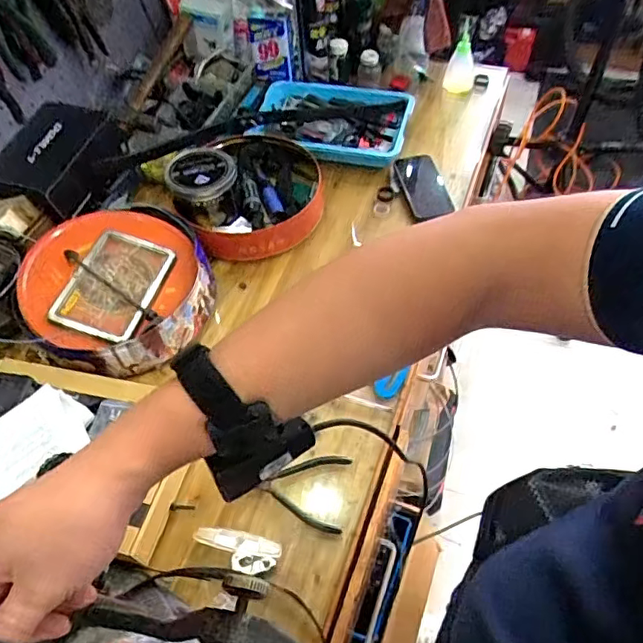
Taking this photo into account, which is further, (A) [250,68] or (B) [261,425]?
(A) [250,68]

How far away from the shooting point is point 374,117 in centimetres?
119.5

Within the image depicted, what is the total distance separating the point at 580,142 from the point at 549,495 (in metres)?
2.334

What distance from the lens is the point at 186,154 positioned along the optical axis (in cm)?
99.9

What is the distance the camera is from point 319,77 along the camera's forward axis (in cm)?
130.7

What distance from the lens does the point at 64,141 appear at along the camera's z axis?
99.8cm

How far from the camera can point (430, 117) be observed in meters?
1.372

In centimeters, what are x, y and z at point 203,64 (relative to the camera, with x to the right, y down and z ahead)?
(-25.8, -56.1, 123.8)

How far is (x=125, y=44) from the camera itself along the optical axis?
1.145 m

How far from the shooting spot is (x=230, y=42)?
124.7 cm

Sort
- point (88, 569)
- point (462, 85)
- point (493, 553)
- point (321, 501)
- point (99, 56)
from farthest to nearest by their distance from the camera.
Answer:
point (462, 85) > point (99, 56) > point (321, 501) > point (493, 553) > point (88, 569)

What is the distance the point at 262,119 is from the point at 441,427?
2.499 feet

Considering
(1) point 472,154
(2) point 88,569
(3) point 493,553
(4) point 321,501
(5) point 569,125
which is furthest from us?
(5) point 569,125

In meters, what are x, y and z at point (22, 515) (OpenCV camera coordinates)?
(-0.149, 0.097, 0.270)

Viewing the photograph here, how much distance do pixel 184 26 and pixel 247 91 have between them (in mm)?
176

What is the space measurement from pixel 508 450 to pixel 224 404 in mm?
1202

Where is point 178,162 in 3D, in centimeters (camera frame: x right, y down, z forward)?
(-25.2, -27.8, 98.4)

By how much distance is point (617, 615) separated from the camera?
0.246 m

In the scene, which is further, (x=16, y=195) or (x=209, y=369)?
(x=16, y=195)

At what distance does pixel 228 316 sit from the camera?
94.6 centimetres

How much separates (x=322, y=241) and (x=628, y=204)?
85.4 cm

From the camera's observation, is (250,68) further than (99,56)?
Yes

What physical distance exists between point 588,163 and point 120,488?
8.782 ft
